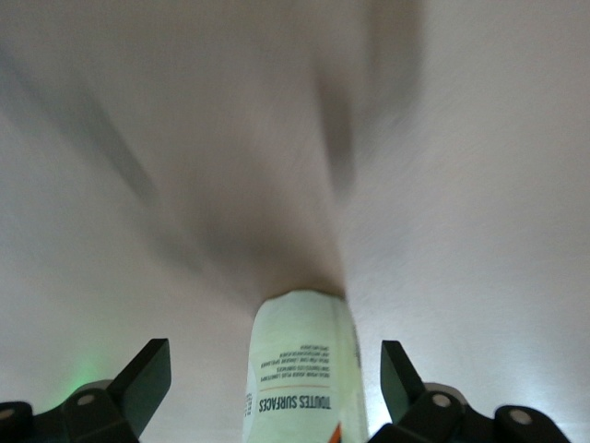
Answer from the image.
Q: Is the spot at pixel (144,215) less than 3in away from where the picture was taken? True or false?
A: False.
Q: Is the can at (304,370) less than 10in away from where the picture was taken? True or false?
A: True.
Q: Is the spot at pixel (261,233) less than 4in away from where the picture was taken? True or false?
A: False.
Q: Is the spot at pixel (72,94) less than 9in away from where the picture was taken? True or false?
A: True.
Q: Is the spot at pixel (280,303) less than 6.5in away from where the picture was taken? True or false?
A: False.
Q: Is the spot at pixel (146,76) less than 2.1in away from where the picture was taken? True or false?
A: False.
